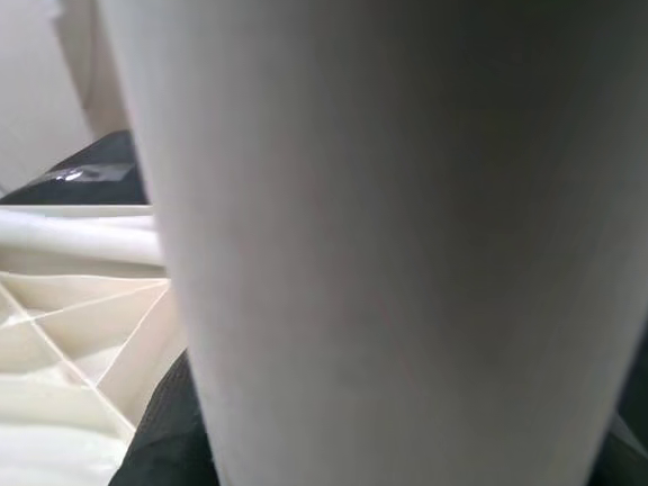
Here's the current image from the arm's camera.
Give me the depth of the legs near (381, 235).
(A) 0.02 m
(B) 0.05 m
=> B
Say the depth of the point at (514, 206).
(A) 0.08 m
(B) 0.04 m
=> B
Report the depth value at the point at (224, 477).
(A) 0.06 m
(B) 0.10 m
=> A
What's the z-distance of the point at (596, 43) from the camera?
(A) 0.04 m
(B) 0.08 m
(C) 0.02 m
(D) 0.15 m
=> A
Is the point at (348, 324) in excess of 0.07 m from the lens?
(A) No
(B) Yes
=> A
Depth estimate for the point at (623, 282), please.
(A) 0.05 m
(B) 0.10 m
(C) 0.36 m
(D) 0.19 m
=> A
